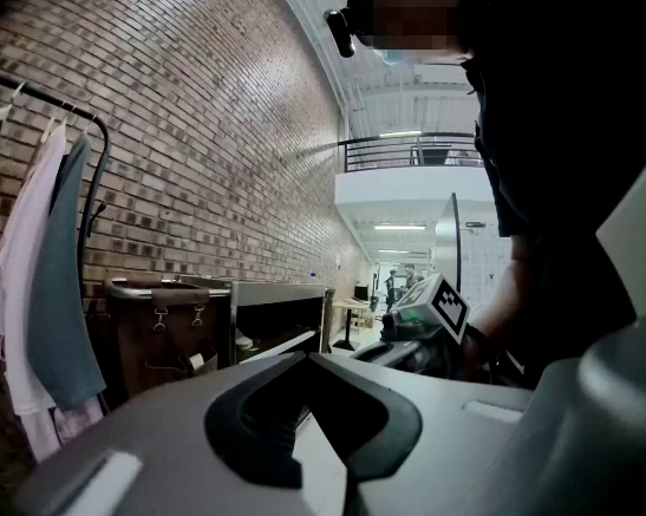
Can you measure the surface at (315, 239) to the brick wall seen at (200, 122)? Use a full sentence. The real-world distance between the surface at (315, 239) and the brick wall seen at (200, 122) is approximately 1.79 m.
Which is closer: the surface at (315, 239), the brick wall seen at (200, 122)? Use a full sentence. Between the brick wall seen at (200, 122) and the surface at (315, 239), the nearer to the camera turns out to be the brick wall seen at (200, 122).
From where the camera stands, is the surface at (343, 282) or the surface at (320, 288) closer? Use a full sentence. For the surface at (343, 282) versus the surface at (320, 288), closer to the camera is the surface at (320, 288).
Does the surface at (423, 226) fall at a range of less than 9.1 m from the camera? yep
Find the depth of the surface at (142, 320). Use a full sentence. The surface at (142, 320) lies at roughly 0.27 m from the camera.
